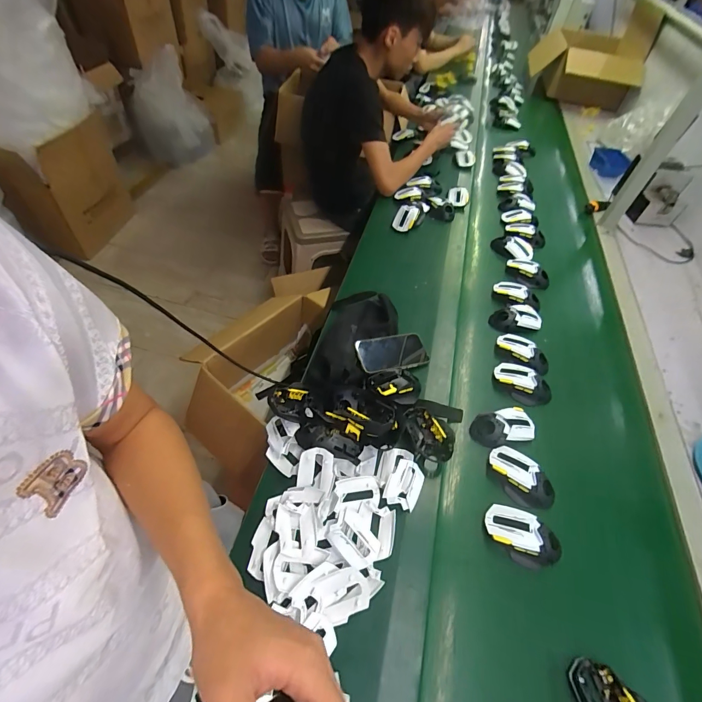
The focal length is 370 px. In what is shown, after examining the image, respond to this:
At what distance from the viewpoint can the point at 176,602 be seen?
379mm

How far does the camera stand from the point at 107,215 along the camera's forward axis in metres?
1.834

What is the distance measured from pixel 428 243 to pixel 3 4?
1.653 metres

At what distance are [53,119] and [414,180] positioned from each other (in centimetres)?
142.7

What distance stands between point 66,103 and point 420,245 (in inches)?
60.34

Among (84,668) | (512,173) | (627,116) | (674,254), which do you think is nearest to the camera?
(84,668)

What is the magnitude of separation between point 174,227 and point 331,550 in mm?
1886

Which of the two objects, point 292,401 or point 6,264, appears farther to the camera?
point 292,401

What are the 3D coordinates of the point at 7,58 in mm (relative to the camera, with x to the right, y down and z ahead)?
(-1206, -1029, 1285)

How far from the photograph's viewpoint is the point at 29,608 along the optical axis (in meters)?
0.224

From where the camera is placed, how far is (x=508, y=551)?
0.576 metres

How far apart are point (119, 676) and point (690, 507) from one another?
0.848 metres

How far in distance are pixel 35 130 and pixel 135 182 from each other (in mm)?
605

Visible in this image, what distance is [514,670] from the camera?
0.490 m

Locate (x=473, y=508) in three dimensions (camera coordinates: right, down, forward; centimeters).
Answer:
(20.4, 26.3, 61.9)

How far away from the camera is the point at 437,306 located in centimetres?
90.0

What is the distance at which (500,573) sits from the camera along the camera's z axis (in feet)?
1.842

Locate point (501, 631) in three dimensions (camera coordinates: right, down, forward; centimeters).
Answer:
(20.9, 39.1, 51.7)

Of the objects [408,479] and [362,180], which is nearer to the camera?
[408,479]

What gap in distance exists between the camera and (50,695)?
0.857 feet

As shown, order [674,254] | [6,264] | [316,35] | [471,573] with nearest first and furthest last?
[6,264] → [471,573] → [674,254] → [316,35]

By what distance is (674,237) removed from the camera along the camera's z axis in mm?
1117

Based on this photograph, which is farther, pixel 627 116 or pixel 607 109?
pixel 607 109
